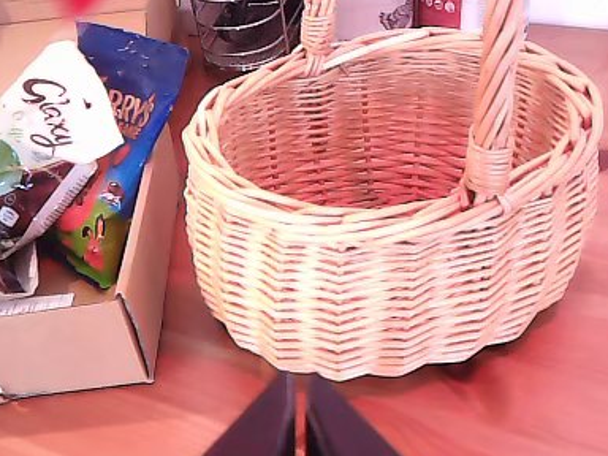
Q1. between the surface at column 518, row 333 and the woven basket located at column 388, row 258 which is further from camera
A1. surface at column 518, row 333

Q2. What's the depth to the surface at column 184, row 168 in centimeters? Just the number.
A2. 56.1

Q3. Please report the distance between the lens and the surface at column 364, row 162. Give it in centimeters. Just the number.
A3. 46.1

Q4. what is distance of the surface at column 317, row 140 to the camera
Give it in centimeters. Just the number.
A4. 44.4

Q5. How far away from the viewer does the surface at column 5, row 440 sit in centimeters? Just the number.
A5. 37.0

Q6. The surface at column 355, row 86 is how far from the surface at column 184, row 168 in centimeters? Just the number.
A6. 18.5

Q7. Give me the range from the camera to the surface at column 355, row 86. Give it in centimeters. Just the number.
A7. 42.9

